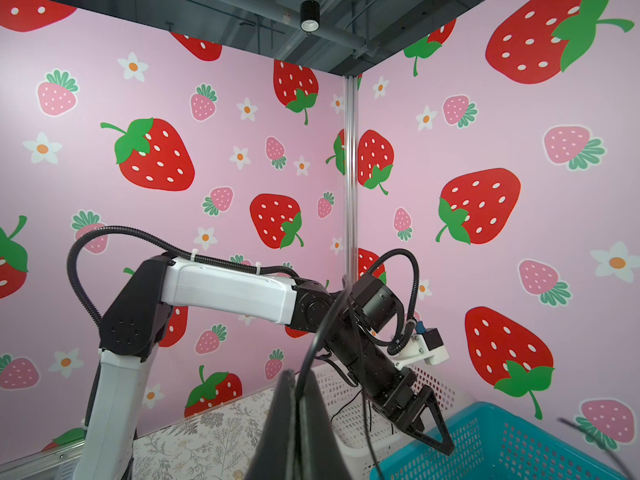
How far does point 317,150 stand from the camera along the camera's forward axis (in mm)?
923

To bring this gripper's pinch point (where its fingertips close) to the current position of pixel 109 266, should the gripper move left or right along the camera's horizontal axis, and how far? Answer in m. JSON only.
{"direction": "left", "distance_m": 0.501}

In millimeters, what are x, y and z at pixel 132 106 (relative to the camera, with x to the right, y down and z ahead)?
(-458, -306, 612)

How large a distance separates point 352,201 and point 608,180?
2.059 ft

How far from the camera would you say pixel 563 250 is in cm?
56.1

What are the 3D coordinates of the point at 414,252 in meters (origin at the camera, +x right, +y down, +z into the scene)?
(0.279, 0.034, 0.832)

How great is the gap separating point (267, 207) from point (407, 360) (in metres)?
0.572

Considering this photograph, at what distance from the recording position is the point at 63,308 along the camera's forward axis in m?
0.566

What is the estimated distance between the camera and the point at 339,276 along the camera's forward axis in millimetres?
1021

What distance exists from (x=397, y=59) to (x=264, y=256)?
701 mm

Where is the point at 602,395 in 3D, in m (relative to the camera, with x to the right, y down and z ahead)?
(0.504, 0.260, 0.533)

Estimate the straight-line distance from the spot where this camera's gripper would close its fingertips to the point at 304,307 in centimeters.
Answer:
27.9

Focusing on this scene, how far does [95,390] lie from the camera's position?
1.064 ft

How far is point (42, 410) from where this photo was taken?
560 mm

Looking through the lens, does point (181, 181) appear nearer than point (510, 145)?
No

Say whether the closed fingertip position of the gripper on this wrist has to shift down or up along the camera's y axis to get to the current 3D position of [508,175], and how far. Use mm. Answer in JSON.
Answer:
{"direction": "up", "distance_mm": 182}

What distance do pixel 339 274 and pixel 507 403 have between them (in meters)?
0.559

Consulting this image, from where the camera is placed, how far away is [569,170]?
0.545 m

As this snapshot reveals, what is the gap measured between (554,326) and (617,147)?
0.321 metres

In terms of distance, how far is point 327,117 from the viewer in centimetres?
93.7

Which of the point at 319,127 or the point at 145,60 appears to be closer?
the point at 145,60

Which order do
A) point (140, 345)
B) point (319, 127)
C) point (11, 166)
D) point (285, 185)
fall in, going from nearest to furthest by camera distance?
point (140, 345) < point (11, 166) < point (285, 185) < point (319, 127)

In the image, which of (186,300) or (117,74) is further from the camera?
(117,74)

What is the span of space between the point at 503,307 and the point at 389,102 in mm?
627

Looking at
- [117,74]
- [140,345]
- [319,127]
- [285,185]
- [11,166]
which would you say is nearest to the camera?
[140,345]

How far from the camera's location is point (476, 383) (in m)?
0.708

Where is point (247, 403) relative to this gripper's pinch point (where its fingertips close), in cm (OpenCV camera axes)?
(-19.6, 37.9, 65.4)
